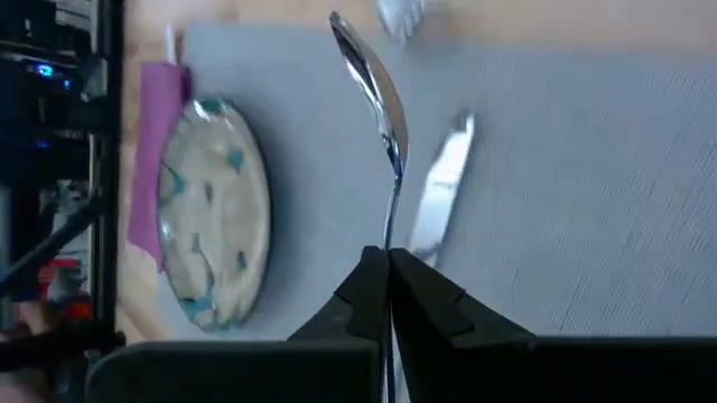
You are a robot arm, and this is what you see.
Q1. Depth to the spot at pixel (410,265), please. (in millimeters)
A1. 91 mm

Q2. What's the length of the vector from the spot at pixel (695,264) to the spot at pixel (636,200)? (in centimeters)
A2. 3 cm

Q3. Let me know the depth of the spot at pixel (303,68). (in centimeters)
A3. 27 cm

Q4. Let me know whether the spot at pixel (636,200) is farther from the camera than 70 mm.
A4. Yes

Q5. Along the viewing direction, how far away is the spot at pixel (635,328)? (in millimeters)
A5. 142 mm

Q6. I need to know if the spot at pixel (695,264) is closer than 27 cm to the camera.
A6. Yes

